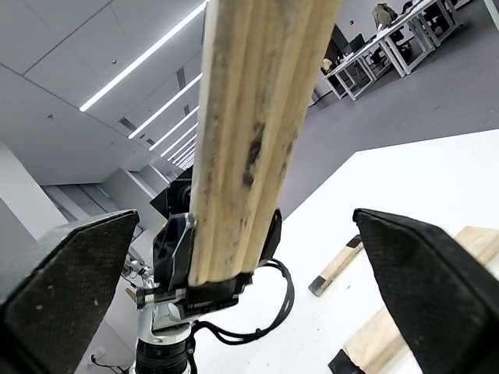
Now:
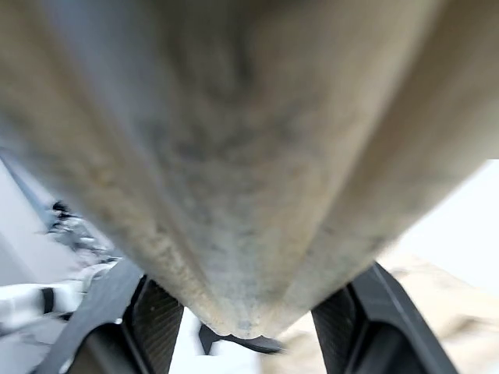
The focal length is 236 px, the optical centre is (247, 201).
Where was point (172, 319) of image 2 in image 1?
on the gripper
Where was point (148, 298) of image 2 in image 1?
on the gripper
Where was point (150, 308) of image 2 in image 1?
on the gripper
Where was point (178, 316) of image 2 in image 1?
on the gripper
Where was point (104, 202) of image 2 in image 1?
moved
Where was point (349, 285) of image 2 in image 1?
on the gripper
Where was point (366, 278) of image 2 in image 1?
on the gripper
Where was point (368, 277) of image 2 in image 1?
on the gripper
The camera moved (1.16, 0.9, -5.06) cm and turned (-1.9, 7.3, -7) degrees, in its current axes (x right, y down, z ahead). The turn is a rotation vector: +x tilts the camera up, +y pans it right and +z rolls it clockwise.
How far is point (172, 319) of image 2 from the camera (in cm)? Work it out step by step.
Match in image 1: it moves with the camera, so can't triangulate
Estimated depth: about 7.4 cm
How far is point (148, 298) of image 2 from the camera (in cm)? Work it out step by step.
Match in image 1: it moves with the camera, so can't triangulate
Estimated depth: about 6.1 cm
